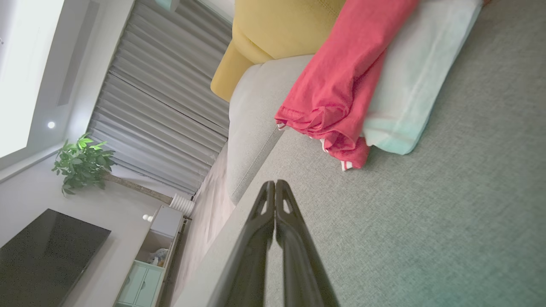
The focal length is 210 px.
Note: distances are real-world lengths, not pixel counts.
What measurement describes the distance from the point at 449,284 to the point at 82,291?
2.870 meters

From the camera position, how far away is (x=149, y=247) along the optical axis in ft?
8.673

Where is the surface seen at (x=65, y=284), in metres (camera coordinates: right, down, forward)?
(-1.899, 1.039, 1.807)

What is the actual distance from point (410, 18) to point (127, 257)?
123.97 inches

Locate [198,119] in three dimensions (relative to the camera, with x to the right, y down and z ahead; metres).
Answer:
(-1.269, -0.862, 3.554)

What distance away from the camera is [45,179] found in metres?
2.621

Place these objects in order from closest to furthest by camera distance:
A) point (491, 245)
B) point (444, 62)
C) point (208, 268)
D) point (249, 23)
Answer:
point (491, 245)
point (444, 62)
point (208, 268)
point (249, 23)

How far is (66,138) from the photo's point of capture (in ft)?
10.874

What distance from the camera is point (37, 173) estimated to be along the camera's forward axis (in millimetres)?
2635

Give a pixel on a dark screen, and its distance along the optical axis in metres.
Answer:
(47, 251), 1.929 metres

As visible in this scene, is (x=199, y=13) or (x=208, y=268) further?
(x=199, y=13)

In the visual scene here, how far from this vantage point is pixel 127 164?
3667 mm

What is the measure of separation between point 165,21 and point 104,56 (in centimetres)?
103.0

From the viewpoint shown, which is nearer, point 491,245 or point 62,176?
point 491,245

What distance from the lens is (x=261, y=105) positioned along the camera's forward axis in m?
0.744

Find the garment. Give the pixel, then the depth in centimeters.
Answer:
(341,85), 17.7 centimeters

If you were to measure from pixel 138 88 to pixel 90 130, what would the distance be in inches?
43.67

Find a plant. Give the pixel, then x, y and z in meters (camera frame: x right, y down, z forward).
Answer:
(82,164), at (-2.551, -0.080, 2.735)

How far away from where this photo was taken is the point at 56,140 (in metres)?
3.218

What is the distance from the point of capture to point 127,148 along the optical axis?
3558mm
